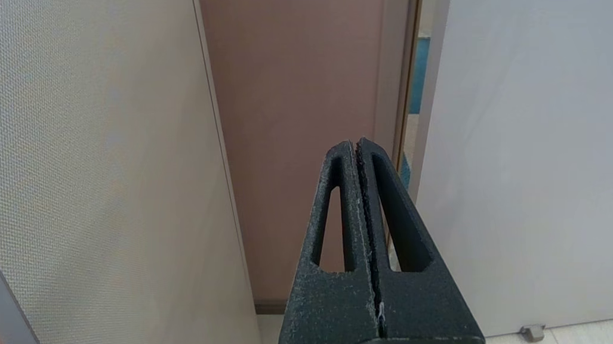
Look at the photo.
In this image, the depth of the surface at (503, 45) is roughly 17.6 inches.
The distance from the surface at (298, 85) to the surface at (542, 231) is 18.1 inches.
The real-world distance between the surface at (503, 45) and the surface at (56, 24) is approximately 17.4 inches.
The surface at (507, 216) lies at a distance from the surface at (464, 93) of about 9.3 inches.
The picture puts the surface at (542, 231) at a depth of 24.3 inches.
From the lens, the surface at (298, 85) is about 23.6 inches away.
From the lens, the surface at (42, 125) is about 8.9 inches away.
